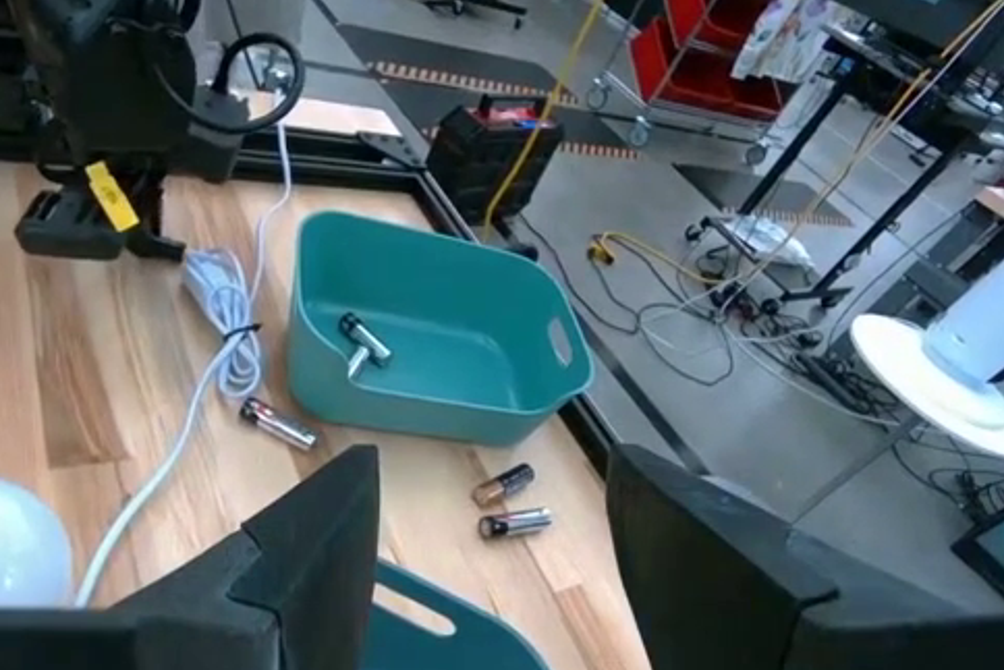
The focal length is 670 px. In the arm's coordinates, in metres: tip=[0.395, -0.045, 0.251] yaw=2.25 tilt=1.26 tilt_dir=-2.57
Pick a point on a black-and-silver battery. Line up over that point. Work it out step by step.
Black-and-silver battery: at (260, 415)
Spot straight below the gripper: below the picture
Offset right in the picture ≈ -0.041 m
Offset up in the picture ≈ 0.228 m
Picture right, in the arm's axes = (cos(yaw), sin(yaw)) = (cos(2.25), sin(2.25)) = (-0.628, 0.778)
Picture up, in the arm's axes = (-sin(yaw), cos(yaw)) = (-0.778, -0.628)
Move = offset right × picture right + offset up × picture up = -0.041 × (-0.628, 0.778) + 0.228 × (-0.778, -0.628) = (-0.152, -0.175) m
Target = tip + move = (0.395, -0.045) + (-0.152, -0.175) = (0.243, -0.220) m
Length of the move = √((-0.152)² + (-0.175)²) = 0.232 m
Lined up to begin with (within 0.02 m)? 0.232 ≥ 0.02, so no
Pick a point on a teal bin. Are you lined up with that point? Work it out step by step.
Teal bin: at (467, 312)
Spot straight below the gripper: below the picture
Offset right in the picture ≈ 0.097 m
Offset up in the picture ≈ 0.378 m
Picture right, in the arm's axes = (cos(yaw), sin(yaw)) = (cos(2.25), sin(2.25)) = (-0.628, 0.778)
Picture up, in the arm's axes = (-sin(yaw), cos(yaw)) = (-0.778, -0.628)
Move = offset right × picture right + offset up × picture up = 0.097 × (-0.628, 0.778) + 0.378 × (-0.778, -0.628) = (-0.355, -0.162) m
Target = tip + move = (0.395, -0.045) + (-0.355, -0.162) = (0.040, -0.207) m
Length of the move = √((-0.355)² + (-0.162)²) = 0.390 m
Lined up (within 0.02 m)? 0.390 ≥ 0.02, so no
